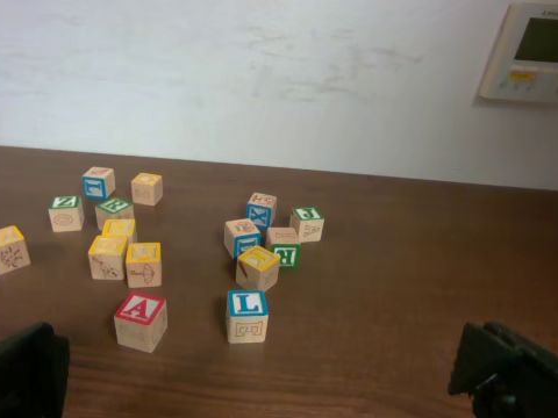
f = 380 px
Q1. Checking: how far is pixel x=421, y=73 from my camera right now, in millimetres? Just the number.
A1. 585

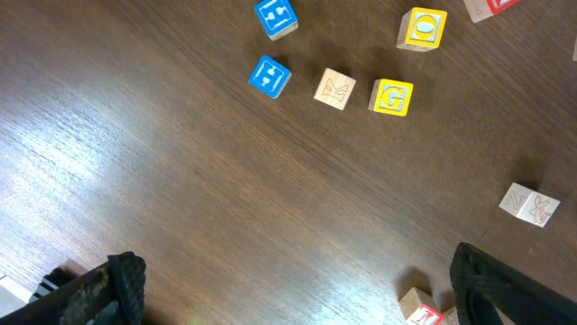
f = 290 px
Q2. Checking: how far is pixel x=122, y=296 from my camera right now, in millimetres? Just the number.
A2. 79

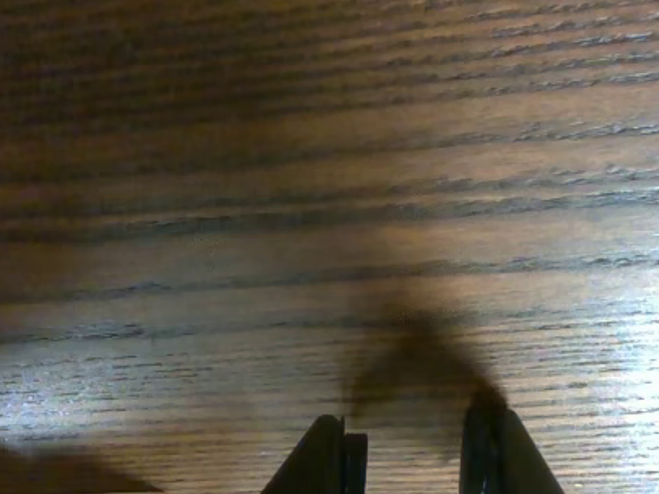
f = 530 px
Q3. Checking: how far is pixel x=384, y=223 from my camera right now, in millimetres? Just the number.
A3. 84

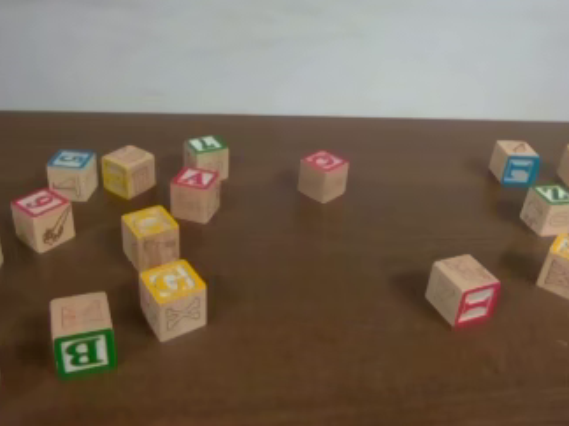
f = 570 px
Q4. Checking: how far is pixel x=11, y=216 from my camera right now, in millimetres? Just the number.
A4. 429

